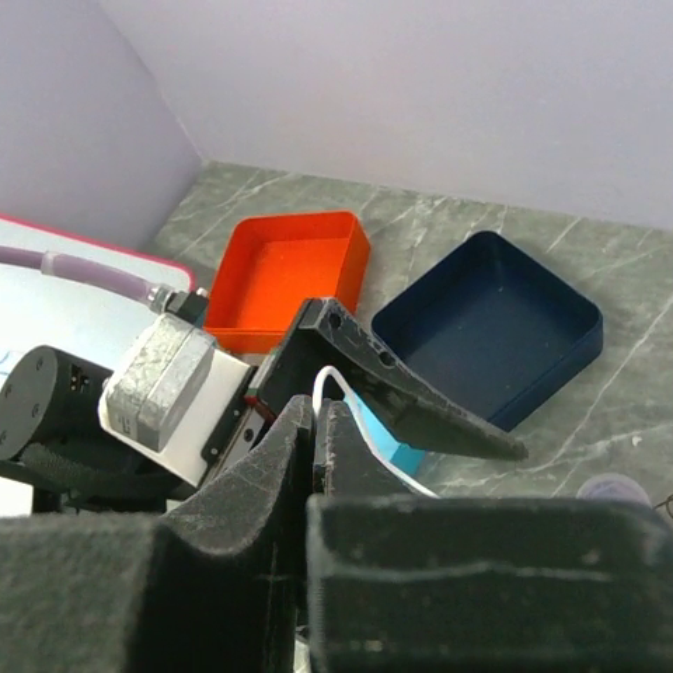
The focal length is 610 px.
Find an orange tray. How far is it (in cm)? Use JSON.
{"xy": [296, 255], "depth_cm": 85.4}
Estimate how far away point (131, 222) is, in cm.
97.8
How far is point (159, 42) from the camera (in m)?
0.858
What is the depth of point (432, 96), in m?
0.693
